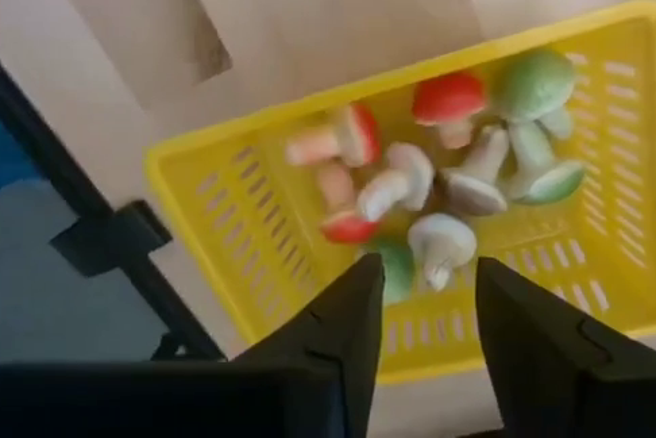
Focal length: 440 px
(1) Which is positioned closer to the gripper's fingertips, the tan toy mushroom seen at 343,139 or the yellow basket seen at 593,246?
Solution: the tan toy mushroom
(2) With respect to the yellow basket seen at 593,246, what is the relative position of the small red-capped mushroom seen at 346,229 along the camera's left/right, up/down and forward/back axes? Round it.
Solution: left 10 cm / up 1 cm / back 1 cm
